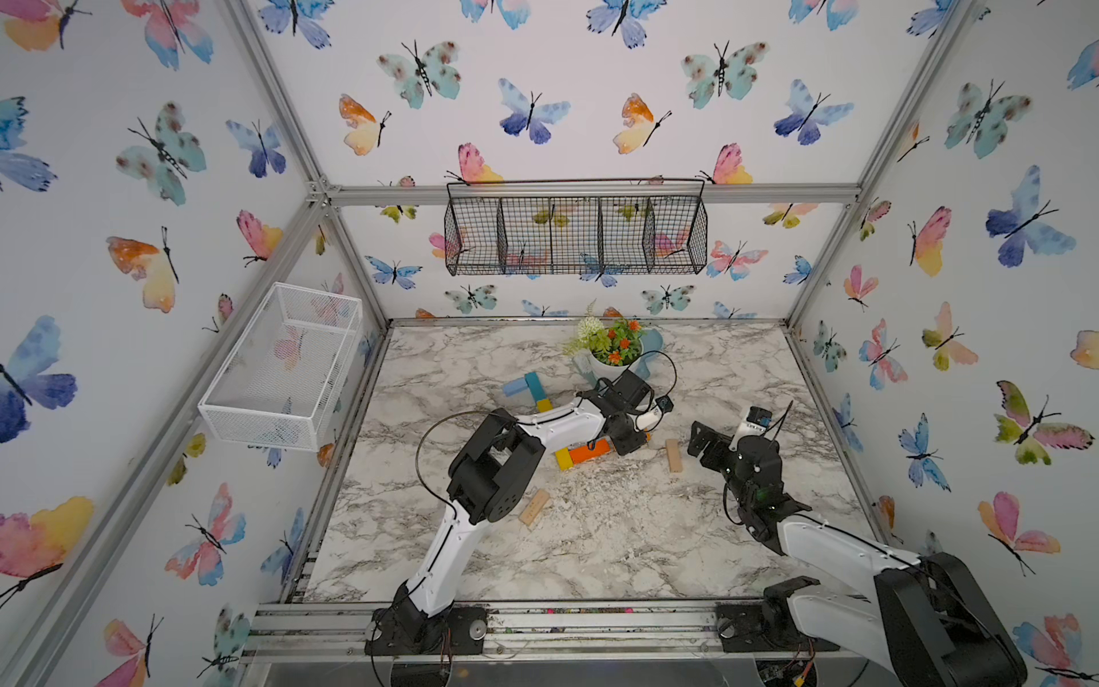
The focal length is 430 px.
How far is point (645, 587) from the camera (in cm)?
80.7
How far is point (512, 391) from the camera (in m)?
1.081
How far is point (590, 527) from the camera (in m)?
0.875
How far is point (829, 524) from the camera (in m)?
0.584
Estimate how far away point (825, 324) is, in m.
1.143
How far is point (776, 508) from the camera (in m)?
0.677
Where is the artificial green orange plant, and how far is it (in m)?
(620, 343), 0.984 m
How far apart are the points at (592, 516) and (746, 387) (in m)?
0.520
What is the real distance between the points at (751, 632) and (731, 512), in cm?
21.6
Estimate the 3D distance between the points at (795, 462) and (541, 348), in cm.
67.3
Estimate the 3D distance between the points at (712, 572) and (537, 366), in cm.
61.9
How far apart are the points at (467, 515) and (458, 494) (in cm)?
3.4
